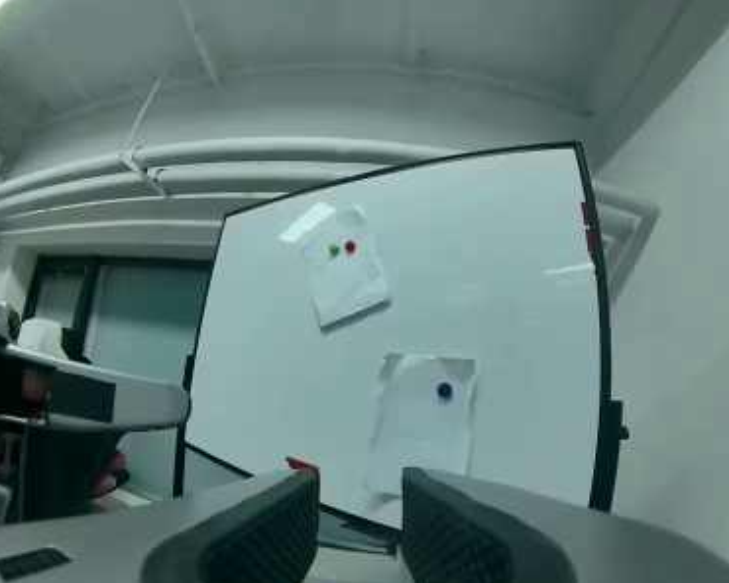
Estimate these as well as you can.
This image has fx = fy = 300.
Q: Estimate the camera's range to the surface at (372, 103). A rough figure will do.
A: ~183 cm
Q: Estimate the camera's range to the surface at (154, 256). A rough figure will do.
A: ~190 cm
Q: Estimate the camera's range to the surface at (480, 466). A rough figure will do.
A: ~48 cm
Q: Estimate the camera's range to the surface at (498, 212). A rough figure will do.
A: ~63 cm
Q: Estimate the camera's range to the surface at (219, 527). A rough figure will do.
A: ~6 cm
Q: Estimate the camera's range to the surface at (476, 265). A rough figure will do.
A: ~61 cm
